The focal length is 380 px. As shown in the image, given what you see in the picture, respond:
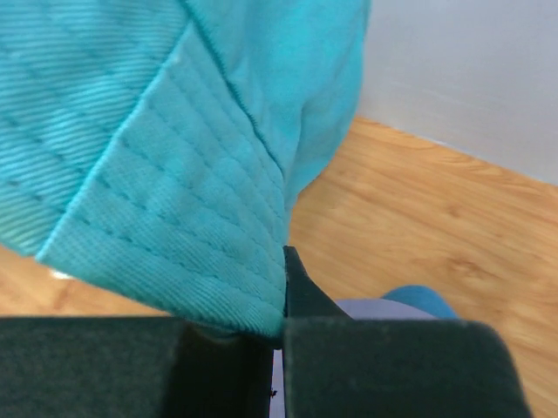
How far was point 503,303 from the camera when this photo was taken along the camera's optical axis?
0.391 meters

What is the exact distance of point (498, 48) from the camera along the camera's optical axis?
34.6cm

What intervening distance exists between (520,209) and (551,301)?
0.111m

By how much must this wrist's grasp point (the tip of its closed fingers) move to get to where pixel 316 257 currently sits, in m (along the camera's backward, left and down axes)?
(-0.305, -0.045, 0.040)

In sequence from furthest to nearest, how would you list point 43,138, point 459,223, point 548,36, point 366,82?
point 366,82, point 459,223, point 548,36, point 43,138

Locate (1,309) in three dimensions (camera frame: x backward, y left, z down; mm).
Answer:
(-499, 359, 131)

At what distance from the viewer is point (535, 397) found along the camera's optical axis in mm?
348

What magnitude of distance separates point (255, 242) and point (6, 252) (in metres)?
0.594

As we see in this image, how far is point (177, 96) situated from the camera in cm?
6.8

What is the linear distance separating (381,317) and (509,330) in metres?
0.232

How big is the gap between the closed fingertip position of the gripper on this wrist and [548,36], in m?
0.332

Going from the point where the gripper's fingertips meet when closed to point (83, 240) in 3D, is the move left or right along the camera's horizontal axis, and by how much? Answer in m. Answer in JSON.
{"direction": "left", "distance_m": 0.030}

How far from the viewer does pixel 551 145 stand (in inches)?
15.77

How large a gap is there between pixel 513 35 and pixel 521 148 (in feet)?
0.491

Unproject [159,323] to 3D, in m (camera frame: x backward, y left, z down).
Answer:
(-0.034, 0.011, 0.010)

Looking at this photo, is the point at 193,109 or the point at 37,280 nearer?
the point at 193,109

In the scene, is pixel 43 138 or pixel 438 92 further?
pixel 438 92

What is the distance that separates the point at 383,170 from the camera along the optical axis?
19.42 inches

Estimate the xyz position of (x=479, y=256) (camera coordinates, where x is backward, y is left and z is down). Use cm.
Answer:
(-41.8, -23.0, 5.5)

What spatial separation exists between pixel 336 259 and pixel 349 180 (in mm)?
111

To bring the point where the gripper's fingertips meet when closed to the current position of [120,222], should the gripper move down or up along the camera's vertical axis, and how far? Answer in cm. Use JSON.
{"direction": "up", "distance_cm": 1.7}

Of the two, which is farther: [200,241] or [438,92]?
[438,92]

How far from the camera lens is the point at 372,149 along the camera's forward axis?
0.511 meters

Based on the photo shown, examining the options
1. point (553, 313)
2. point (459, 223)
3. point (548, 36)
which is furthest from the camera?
point (459, 223)

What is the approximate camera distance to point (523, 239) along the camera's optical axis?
0.418 meters

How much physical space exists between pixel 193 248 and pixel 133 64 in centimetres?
3.3

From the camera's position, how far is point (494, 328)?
1.253 ft
